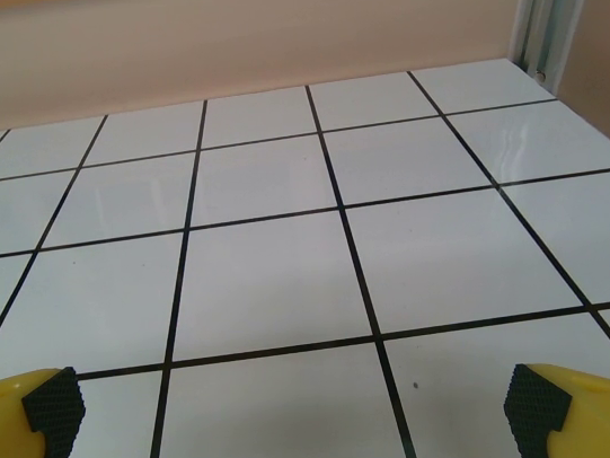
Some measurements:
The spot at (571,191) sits twenty-eight centimetres from the camera.
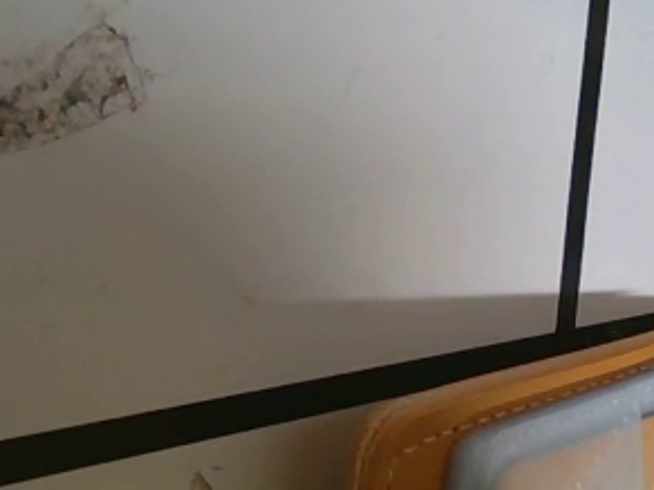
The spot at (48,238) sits seven centimetres from the camera.
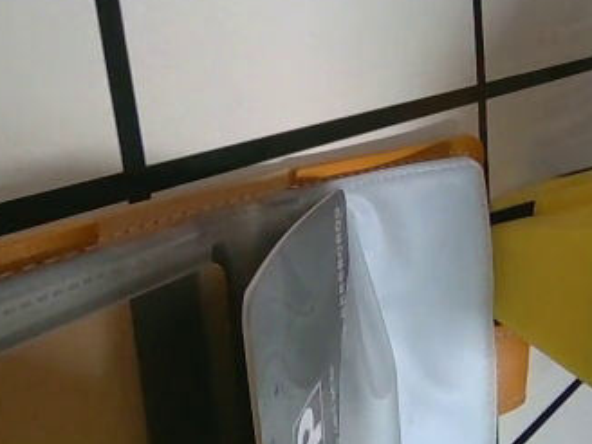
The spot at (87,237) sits nine centimetres from the camera.
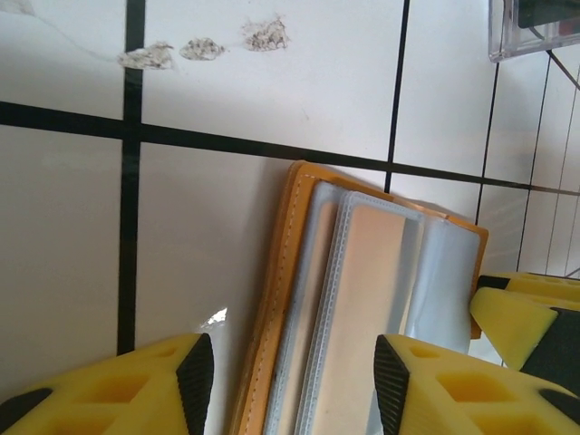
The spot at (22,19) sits six centimetres from the camera.
